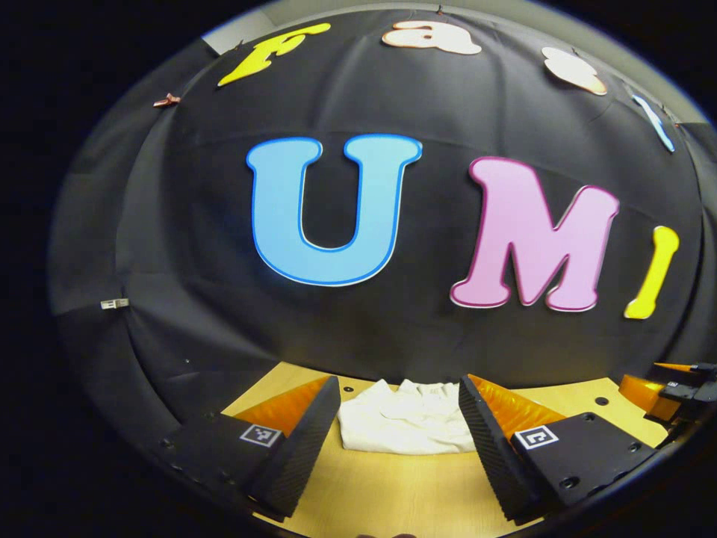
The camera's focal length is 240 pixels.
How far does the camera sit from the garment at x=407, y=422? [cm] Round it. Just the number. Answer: 40
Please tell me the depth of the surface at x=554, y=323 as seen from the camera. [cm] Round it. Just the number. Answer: 38
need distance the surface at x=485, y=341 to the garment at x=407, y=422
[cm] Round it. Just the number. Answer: 27
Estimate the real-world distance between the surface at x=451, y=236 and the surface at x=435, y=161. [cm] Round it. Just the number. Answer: 15
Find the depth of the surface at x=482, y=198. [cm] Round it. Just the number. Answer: 35
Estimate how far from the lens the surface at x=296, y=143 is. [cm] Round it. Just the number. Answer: 40
